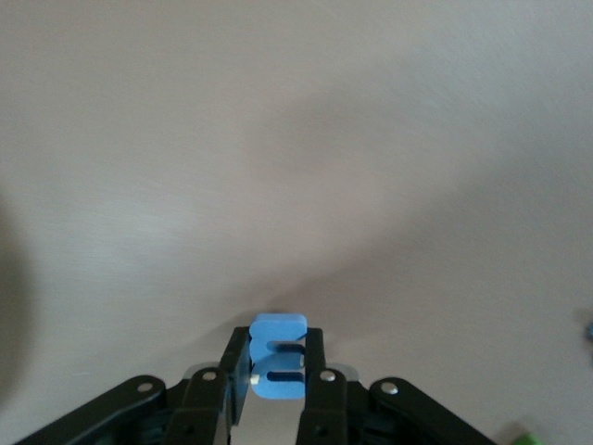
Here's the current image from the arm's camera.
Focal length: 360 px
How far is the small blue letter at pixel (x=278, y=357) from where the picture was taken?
Approximately 0.158 metres.
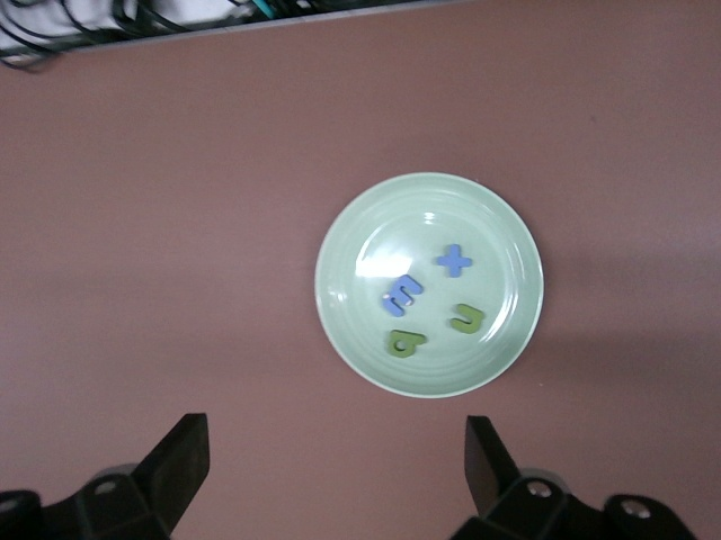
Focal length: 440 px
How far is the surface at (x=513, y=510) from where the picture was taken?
Approximately 0.096 metres.
